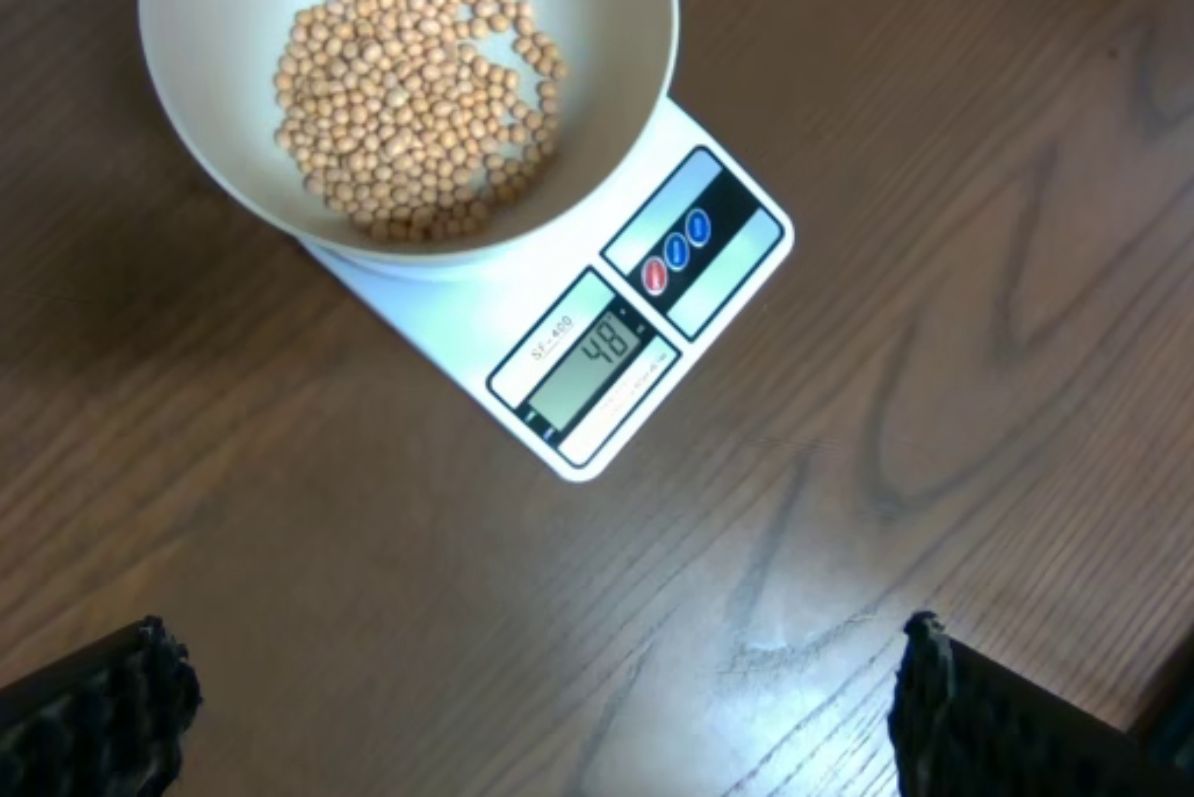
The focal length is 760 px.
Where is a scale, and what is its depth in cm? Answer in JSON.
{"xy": [572, 335], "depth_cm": 31.5}
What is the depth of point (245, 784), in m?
0.308
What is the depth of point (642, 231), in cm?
32.0
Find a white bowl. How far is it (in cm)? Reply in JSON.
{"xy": [214, 33], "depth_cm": 25.3}
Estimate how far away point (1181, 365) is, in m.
0.362
